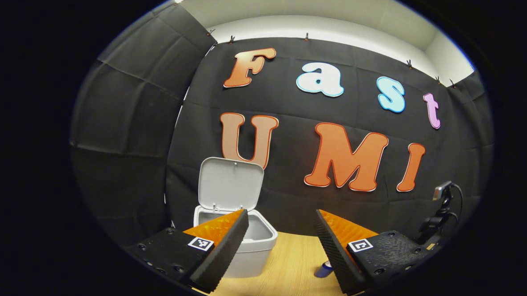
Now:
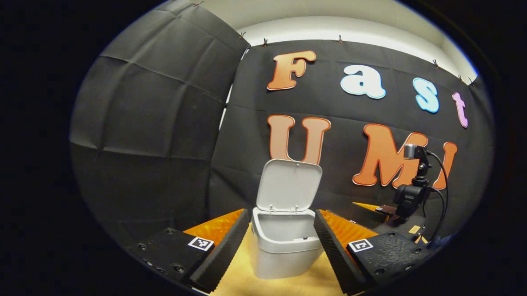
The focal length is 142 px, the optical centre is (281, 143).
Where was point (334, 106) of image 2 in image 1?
[287, 104]
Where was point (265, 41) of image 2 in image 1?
[232, 39]
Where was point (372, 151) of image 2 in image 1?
[324, 151]
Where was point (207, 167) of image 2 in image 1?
[163, 165]
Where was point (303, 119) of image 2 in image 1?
[253, 117]
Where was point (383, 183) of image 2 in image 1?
[338, 185]
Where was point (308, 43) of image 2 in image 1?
[273, 40]
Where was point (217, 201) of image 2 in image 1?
[175, 200]
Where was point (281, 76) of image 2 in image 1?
[239, 73]
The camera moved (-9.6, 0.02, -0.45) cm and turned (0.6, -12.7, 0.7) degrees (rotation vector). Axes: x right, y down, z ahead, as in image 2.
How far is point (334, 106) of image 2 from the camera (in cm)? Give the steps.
Same point in image 1: (287, 104)
Lens distortion: too large to triangulate
Estimated depth ≈ 65.8 cm
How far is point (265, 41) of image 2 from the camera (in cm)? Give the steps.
Same point in image 1: (232, 39)
Lens distortion: too large to triangulate
Estimated depth ≈ 90.2 cm
